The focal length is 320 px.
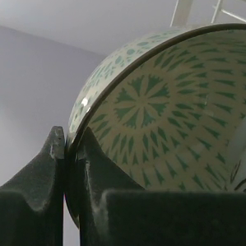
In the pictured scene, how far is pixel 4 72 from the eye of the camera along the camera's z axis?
0.821 metres

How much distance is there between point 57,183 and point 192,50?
0.102 meters

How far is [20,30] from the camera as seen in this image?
2.649ft

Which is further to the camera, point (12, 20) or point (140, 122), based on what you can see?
point (12, 20)

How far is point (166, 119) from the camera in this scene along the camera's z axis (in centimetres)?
18.6

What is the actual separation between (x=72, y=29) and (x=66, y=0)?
0.136 metres

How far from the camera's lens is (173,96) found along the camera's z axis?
180 millimetres

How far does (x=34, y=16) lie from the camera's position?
672mm

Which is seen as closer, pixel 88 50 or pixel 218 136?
pixel 218 136

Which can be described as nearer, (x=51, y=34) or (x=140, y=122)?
(x=140, y=122)

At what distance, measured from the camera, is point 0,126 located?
0.816 m

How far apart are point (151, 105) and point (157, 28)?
1.332 ft

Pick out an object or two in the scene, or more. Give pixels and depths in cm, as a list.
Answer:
- pale green-white bowl (176,104): 18.3 cm

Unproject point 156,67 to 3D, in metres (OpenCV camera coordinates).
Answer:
(0.016, -0.028, 0.165)

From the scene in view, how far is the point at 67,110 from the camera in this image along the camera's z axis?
2.604 ft

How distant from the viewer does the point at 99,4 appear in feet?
1.727

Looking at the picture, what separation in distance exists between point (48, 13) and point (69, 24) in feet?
0.164

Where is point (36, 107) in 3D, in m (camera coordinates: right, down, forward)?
(-0.221, -0.040, 0.805)
